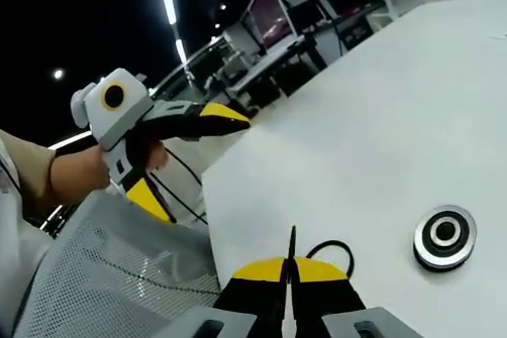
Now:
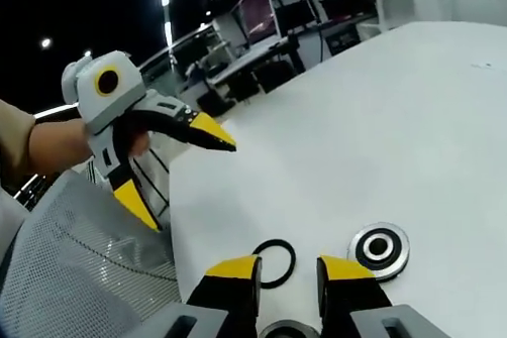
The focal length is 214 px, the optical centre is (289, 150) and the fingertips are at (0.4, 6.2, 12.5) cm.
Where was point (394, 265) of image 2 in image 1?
[462, 251]
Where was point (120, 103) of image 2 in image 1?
[130, 116]
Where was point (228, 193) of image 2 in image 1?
[266, 197]
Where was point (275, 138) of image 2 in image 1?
[307, 137]
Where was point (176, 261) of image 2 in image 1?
[219, 274]
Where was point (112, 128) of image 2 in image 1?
[125, 141]
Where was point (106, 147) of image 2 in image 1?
[119, 159]
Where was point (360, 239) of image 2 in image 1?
[425, 224]
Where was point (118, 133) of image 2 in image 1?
[131, 145]
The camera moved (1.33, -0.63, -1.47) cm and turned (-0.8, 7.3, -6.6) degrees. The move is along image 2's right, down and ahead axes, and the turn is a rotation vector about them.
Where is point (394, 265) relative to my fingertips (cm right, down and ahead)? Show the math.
Match in image 1: (462, 251)
Lens distortion: too large to triangulate
Estimated depth ≈ 10.7 cm
Right of the camera ≈ 6.5 cm
Down from the camera ≈ 7.1 cm
Offset = (right, down, depth) - fingertips = (6.5, 7.1, 10.7) - (0.4, 6.2, 12.5) = (6.1, 0.9, -1.8) cm
Would the fingertips close on that exact spot? no
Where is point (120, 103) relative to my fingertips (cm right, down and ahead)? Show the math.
Match in image 1: (130, 116)
Lens distortion: too large to triangulate
Estimated depth ≈ 16.6 cm
Right of the camera ≈ -17.4 cm
Down from the camera ≈ -4.9 cm
Offset = (right, down, depth) - fingertips = (-17.4, -4.9, 16.6) - (0.4, 6.2, 12.5) = (-17.8, -11.1, 4.1) cm
Would the fingertips close on that exact spot? no
